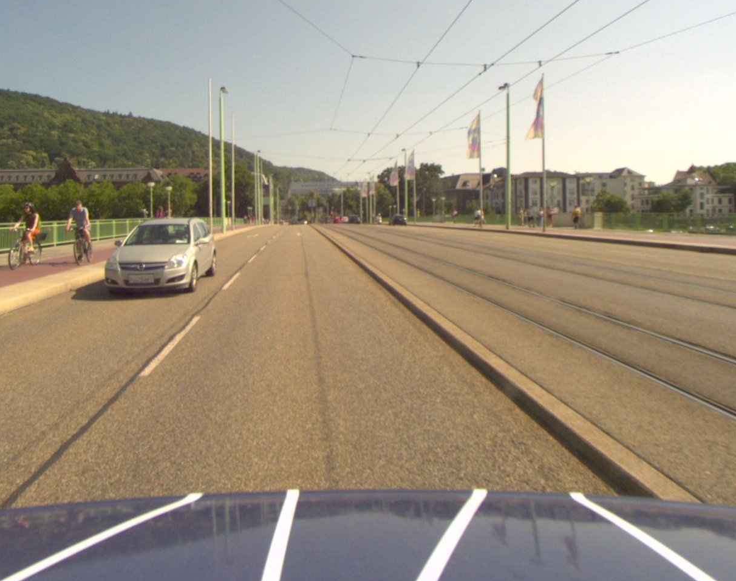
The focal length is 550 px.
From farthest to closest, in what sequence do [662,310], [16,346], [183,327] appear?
[662,310], [183,327], [16,346]

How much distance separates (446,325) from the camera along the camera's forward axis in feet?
24.9

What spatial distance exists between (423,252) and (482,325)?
1251 centimetres

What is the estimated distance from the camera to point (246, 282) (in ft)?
41.9

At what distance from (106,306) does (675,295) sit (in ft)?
33.3

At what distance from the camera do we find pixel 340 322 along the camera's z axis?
27.2 ft

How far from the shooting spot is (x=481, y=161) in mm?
47181

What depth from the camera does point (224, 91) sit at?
125 feet

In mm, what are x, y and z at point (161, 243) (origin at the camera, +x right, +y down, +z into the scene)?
(-4852, -1079, 12363)

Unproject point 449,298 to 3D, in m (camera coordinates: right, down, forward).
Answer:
(1.33, 0.10, 9.91)

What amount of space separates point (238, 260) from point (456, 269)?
7.86 meters

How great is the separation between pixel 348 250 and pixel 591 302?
12.0 meters

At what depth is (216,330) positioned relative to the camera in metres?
7.83

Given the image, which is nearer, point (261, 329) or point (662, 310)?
point (261, 329)

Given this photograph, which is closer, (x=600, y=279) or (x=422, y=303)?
(x=422, y=303)

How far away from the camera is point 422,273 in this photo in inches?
538

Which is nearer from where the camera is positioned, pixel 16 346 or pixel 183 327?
pixel 16 346

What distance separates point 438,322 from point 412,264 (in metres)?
8.07

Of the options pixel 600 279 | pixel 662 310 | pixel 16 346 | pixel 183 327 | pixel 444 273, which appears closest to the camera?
pixel 16 346

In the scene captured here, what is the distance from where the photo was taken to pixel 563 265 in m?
15.6

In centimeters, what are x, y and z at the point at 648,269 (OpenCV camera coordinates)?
(714, -64, 1554)

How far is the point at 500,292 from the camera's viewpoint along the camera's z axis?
10.7 meters

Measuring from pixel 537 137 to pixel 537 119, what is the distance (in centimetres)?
114
